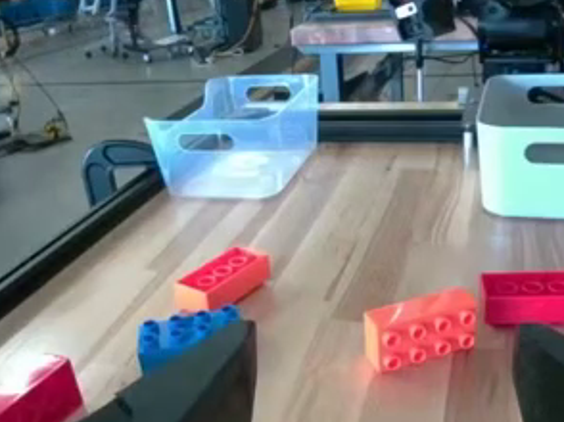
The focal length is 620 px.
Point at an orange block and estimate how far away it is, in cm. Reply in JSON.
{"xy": [419, 328], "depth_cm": 35.6}
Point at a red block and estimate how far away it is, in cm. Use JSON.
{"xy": [14, 419], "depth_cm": 31.2}
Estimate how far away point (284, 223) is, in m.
0.559
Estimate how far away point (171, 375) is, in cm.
8.2
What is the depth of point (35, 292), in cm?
47.3
